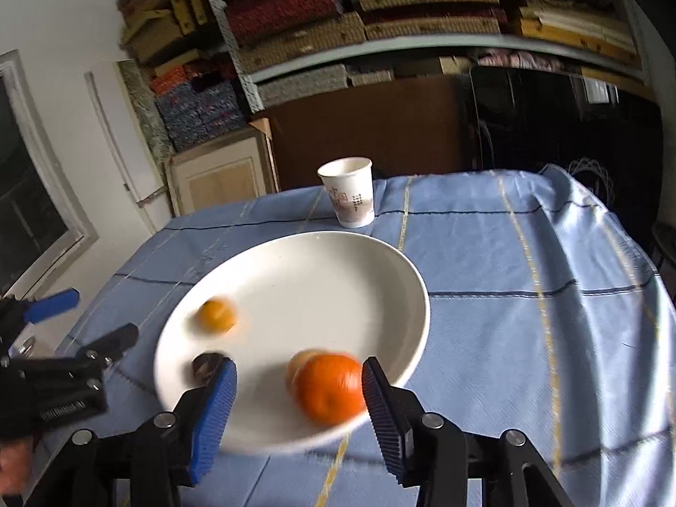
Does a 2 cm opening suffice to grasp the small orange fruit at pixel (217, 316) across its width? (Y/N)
N

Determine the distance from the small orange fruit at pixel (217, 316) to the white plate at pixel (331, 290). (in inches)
4.7 in

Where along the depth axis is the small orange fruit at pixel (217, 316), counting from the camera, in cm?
28.7 cm

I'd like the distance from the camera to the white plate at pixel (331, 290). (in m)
0.308 m

